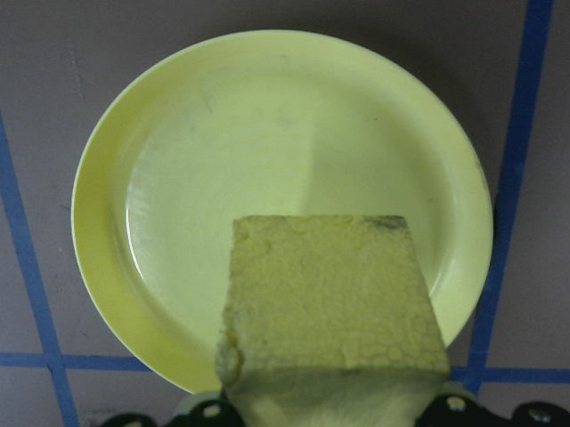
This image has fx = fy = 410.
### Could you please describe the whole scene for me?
A yellowish block that looks like sponge or foam is at the bottom of the view, near the gripper, in front of a round, pale yellow plate. The plate rests on a dark grey surface marked with lines of blue tape.

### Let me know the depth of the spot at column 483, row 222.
180mm

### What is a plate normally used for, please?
Holding or serving food.

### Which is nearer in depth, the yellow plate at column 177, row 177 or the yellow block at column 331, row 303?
the yellow block

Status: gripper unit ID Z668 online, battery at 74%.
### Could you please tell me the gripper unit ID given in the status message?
The gripper unit ID is Z668.

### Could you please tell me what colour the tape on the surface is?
The tape is blue.

